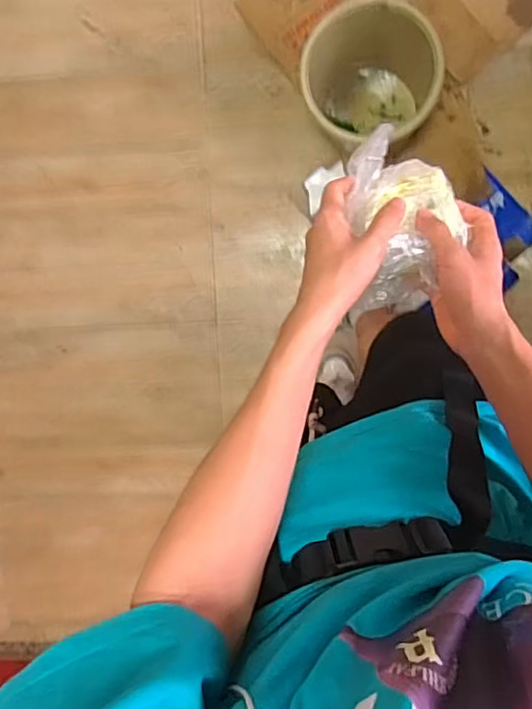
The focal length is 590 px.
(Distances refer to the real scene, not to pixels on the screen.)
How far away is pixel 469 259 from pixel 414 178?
10.8 cm

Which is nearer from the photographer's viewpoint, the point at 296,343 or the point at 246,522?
the point at 246,522

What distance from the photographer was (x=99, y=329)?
4.767 ft

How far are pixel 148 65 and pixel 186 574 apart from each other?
126.9 cm

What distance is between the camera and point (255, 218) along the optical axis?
1.355 metres

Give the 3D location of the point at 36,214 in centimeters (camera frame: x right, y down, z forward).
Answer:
(-54.9, -33.6, 142.7)

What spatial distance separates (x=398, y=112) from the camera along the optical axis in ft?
4.185

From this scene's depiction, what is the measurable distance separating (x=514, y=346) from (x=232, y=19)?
3.862ft

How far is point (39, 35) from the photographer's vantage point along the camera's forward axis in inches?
53.38

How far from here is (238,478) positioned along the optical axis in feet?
1.334

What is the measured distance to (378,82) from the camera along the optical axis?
1.274 meters

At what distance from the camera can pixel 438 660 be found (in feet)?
0.885

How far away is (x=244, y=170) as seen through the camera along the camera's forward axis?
1.342m

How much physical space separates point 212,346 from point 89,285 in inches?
13.24

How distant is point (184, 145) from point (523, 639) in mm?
1266

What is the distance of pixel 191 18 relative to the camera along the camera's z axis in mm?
1317

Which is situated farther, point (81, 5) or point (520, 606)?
point (81, 5)

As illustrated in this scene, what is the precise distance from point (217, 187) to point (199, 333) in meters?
0.342

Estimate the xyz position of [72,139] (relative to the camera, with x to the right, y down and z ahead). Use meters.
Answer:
(-0.453, -0.505, 1.391)

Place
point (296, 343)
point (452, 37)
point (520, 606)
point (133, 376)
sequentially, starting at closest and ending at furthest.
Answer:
1. point (520, 606)
2. point (296, 343)
3. point (452, 37)
4. point (133, 376)

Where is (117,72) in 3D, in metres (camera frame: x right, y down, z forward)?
(-0.340, -0.647, 1.351)

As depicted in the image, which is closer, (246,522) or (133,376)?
(246,522)

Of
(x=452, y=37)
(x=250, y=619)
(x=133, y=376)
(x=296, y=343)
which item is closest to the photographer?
(x=250, y=619)
